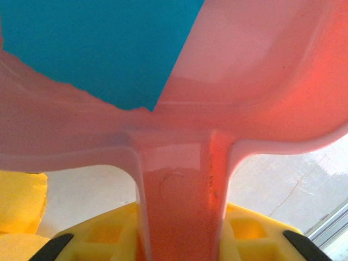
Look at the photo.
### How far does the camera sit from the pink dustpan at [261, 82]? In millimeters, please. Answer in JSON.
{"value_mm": 90}

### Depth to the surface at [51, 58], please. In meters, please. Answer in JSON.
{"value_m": 0.077}

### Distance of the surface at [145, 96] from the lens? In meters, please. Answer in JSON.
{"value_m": 0.084}

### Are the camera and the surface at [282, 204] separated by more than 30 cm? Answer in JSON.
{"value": false}

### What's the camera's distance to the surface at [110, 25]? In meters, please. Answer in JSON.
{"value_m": 0.076}

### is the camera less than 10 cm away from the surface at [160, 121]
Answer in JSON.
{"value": true}

